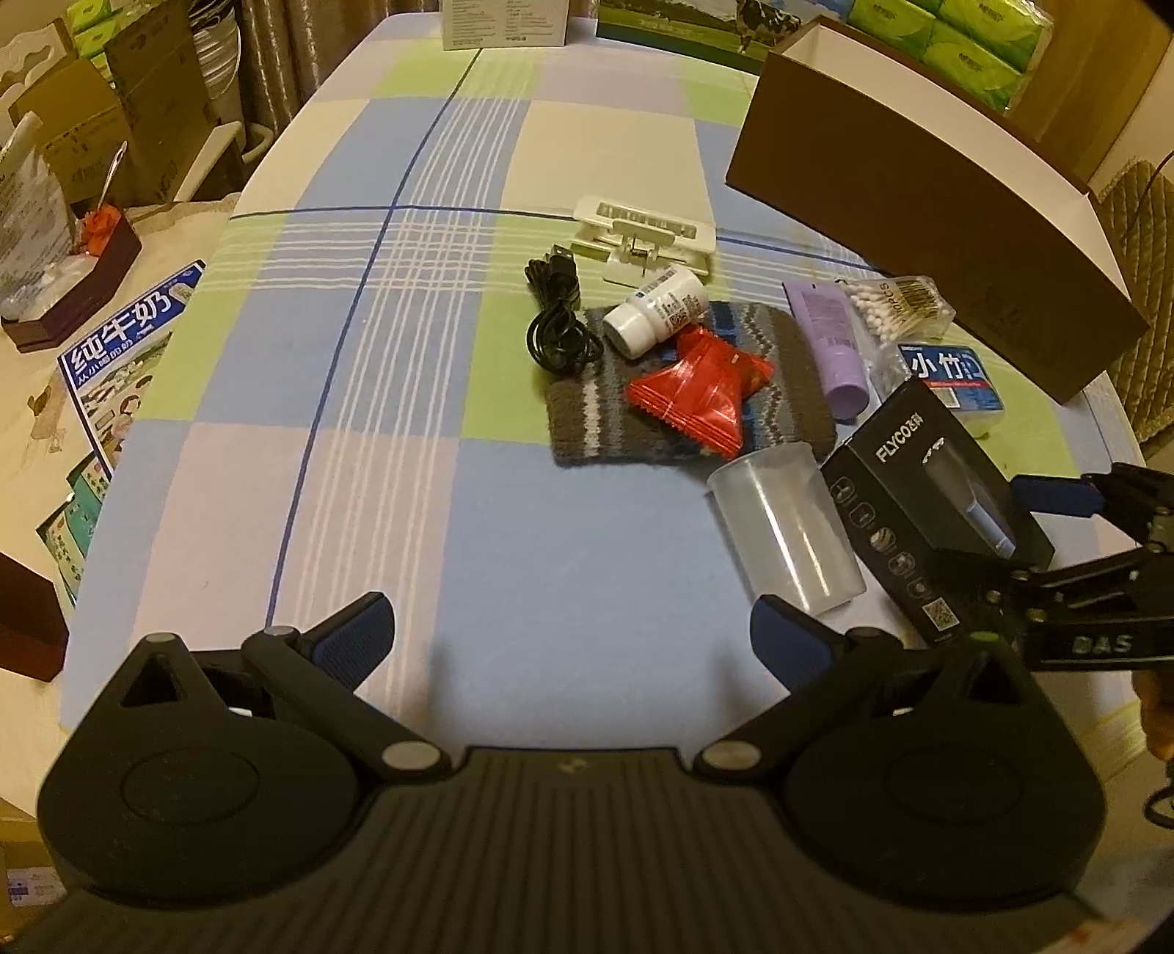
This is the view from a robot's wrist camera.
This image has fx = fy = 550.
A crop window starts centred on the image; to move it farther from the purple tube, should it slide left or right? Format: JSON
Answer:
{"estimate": "left"}
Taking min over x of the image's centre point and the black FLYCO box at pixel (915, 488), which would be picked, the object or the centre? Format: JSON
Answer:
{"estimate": "the centre"}
